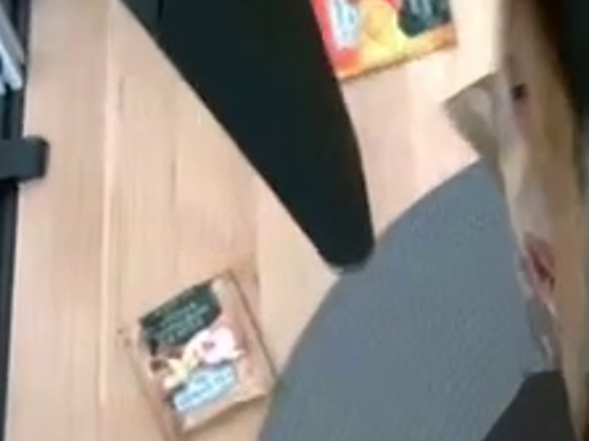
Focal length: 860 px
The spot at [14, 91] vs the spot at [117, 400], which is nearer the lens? the spot at [117, 400]
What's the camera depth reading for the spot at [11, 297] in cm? around 52 cm
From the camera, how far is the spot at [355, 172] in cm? around 11 cm
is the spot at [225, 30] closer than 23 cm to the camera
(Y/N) Y
